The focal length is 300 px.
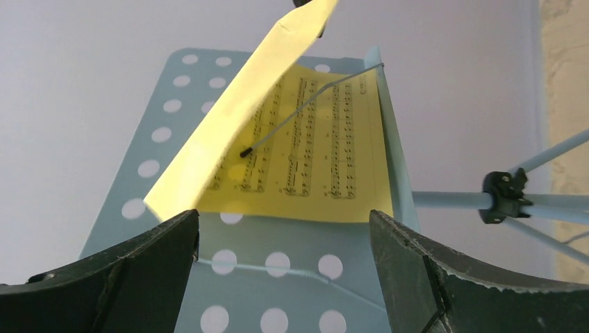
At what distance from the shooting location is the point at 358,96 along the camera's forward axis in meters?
0.359

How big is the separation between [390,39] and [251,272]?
0.612 meters

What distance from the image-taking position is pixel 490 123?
0.647 metres

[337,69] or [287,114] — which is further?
[337,69]

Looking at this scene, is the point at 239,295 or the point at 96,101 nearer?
the point at 239,295

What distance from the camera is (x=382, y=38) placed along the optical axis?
65.9 cm

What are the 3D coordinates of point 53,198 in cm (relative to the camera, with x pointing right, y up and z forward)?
(-41.9, -5.0, 50.4)

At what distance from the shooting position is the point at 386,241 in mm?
121

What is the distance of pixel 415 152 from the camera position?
63.6cm

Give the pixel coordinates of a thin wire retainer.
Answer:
(310,100)

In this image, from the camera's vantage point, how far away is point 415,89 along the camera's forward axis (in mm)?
651

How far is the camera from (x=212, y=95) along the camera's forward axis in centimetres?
35.1

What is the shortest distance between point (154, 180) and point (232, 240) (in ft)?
0.329

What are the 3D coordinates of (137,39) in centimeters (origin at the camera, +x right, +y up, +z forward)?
(-29.8, 24.0, 54.6)

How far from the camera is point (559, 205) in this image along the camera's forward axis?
297 mm

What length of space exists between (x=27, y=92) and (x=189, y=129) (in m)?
0.430

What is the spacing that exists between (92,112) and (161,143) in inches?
12.43

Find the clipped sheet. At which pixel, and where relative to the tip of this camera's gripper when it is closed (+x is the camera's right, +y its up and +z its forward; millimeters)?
(326, 139), offset (38, 56, 172)

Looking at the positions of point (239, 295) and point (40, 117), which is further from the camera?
point (40, 117)
